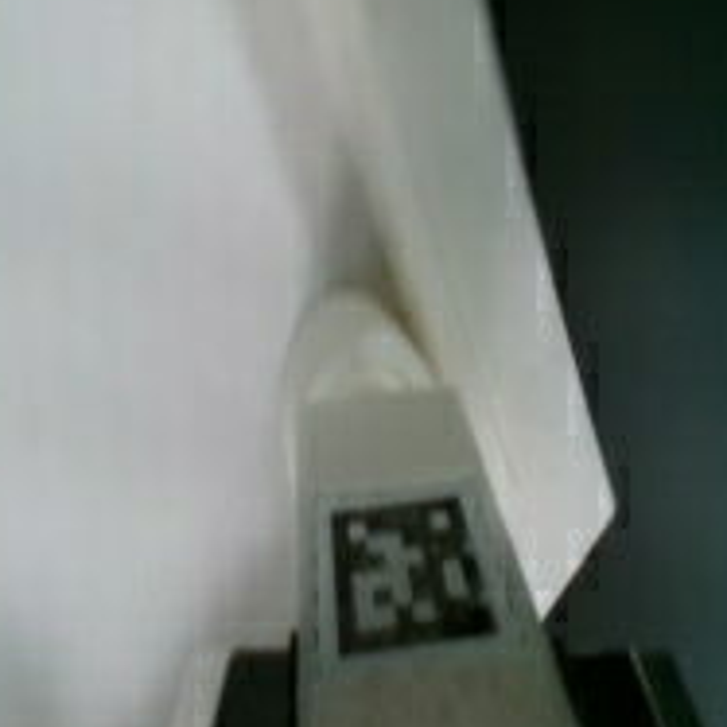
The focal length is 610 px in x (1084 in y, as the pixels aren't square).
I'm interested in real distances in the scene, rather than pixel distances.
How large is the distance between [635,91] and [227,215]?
11.0 centimetres

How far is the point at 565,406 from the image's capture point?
142mm

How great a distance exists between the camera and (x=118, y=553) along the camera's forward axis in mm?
149

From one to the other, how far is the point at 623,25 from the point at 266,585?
12.5 cm

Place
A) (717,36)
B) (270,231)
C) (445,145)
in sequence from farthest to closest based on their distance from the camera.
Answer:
(717,36), (270,231), (445,145)

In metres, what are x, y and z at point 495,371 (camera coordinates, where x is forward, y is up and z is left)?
(0.136, -0.001, -0.030)

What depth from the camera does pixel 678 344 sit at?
18.0cm

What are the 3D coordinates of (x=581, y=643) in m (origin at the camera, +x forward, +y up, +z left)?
(0.187, -0.048, -0.067)

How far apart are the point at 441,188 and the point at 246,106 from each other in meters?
0.047

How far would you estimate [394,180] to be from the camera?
12.4 cm

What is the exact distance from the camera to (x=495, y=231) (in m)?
0.131

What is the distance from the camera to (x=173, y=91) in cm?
13.7

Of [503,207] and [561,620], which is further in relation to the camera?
[561,620]

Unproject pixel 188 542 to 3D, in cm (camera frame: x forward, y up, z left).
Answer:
(15.3, -2.5, 4.3)

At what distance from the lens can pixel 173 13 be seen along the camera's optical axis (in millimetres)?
135

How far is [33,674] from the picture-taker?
148 mm

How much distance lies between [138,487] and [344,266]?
0.057 m

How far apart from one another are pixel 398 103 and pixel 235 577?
0.079m

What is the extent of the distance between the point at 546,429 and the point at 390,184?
0.164 feet

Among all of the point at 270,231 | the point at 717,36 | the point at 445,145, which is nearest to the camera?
the point at 445,145

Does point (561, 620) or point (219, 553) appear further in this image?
point (561, 620)

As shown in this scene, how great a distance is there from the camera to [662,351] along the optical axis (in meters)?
0.179

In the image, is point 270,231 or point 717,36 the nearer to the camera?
point 270,231
